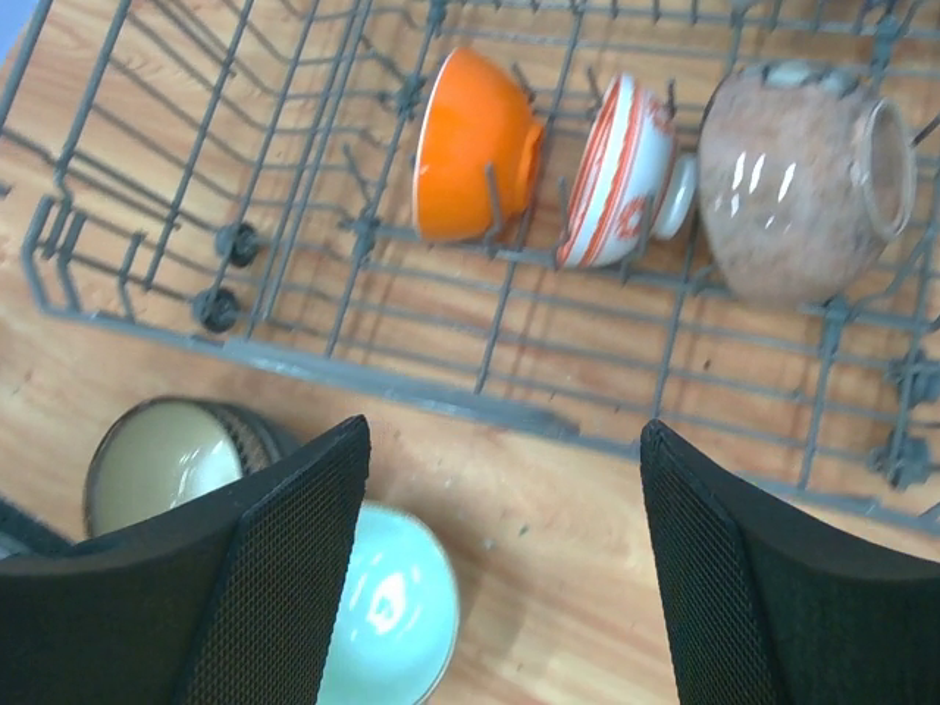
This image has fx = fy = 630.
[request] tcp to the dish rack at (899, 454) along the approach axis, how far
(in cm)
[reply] ~10.1 centimeters.
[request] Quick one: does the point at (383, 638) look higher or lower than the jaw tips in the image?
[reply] Lower.
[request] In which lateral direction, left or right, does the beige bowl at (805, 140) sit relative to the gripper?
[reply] Right.
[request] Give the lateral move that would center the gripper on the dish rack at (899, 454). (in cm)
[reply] Right: 21.3 centimeters.
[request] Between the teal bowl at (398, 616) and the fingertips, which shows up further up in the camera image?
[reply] The fingertips.
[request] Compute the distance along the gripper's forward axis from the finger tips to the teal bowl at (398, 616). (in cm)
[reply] ~4.0 centimeters.
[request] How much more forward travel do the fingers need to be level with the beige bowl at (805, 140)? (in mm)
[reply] ~168 millimeters.
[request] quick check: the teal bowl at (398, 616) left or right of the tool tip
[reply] Left.
